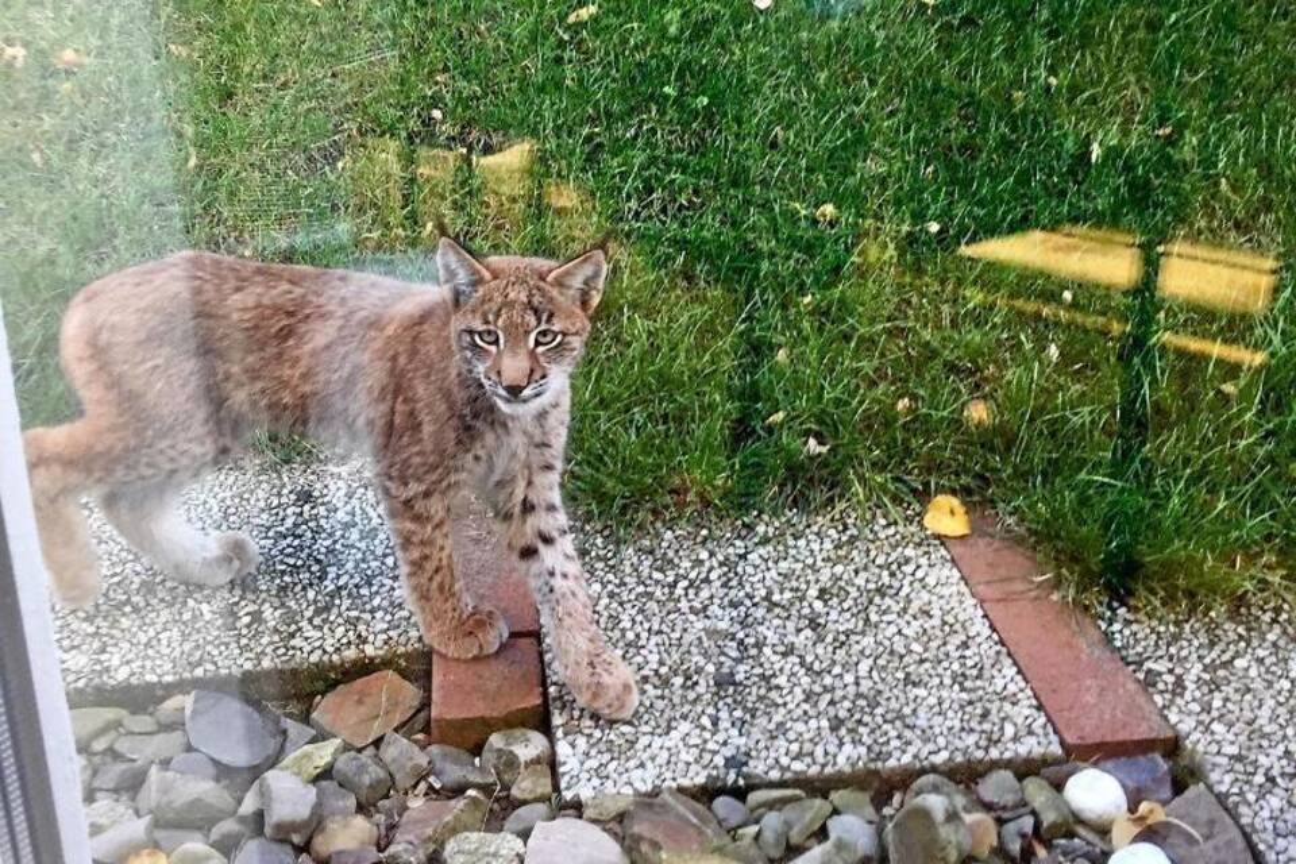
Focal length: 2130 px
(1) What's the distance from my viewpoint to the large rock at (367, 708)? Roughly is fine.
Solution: It's about 2.36 metres away.
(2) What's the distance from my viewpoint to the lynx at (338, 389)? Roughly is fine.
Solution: It's about 2.30 metres away.
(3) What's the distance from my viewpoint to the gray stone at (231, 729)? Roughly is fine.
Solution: It's about 2.36 metres away.
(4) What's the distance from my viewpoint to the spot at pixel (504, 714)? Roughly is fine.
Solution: It's about 2.36 metres away.
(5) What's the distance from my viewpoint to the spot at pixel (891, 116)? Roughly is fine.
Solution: It's about 2.27 metres away.
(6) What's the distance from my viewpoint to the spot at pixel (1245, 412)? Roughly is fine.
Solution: It's about 2.32 metres away.
